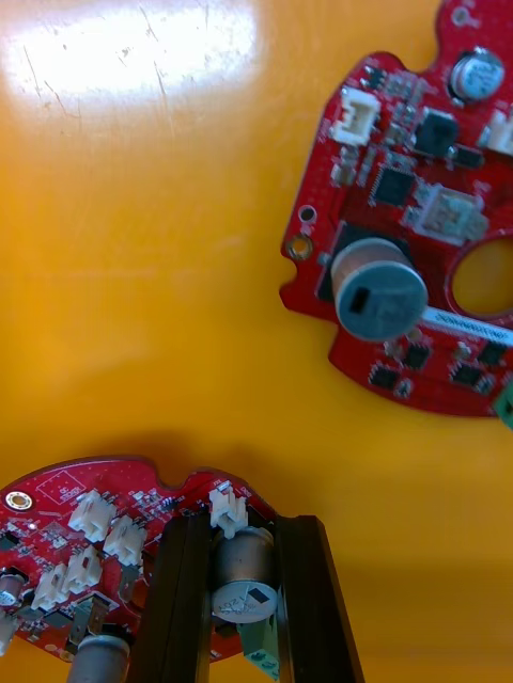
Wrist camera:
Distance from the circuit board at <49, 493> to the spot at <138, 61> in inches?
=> roughly 3.8 inches
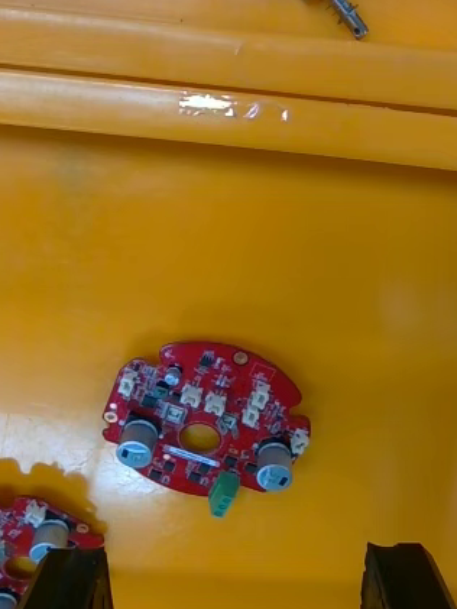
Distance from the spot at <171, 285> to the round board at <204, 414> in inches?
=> roughly 2.4 inches
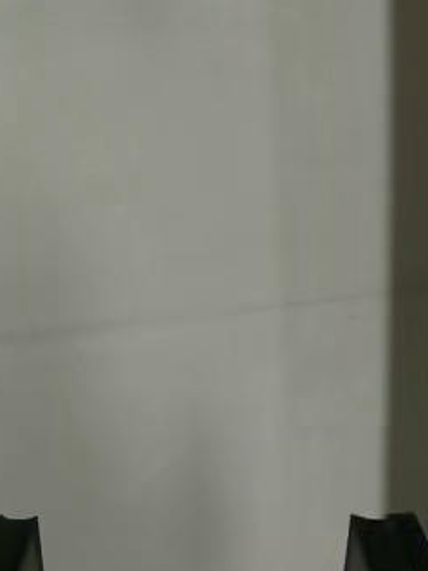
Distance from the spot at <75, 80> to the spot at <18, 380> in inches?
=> roughly 3.5 inches
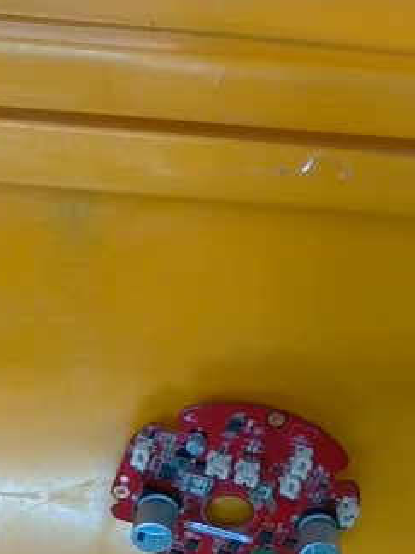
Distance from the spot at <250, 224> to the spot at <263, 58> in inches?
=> roughly 2.2 inches
